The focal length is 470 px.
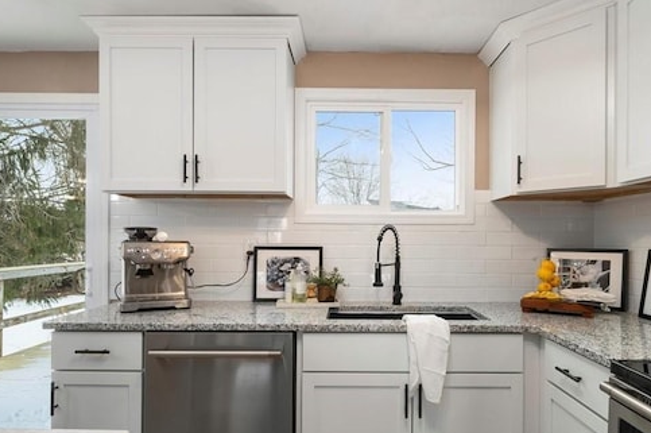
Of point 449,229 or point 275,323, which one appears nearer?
point 275,323

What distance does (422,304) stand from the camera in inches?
99.4

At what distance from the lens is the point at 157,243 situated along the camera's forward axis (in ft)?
7.35

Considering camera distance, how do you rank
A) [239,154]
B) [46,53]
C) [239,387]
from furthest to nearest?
1. [46,53]
2. [239,154]
3. [239,387]

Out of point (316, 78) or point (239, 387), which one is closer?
point (239, 387)

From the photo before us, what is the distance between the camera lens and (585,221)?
2.56 m

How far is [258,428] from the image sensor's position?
1905 millimetres

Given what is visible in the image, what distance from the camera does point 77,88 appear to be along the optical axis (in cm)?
274

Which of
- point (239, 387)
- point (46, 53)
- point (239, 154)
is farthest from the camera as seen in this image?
point (46, 53)

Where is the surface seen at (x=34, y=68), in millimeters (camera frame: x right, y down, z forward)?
(-1629, -826, 2750)

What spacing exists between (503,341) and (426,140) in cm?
128

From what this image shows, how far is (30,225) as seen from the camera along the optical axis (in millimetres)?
2763

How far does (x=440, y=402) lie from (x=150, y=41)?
213cm

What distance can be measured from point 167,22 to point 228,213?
3.25 ft

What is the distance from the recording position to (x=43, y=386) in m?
2.73

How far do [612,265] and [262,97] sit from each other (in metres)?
1.90

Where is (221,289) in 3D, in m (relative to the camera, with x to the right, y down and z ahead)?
(-0.58, 0.41, 2.62)

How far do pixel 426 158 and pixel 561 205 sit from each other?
2.63 feet

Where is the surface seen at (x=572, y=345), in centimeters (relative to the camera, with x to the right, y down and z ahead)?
(85, 45, 154)

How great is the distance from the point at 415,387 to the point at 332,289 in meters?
0.74

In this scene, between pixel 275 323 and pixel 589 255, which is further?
pixel 589 255

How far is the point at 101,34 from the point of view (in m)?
2.36

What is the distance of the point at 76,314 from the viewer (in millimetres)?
2144
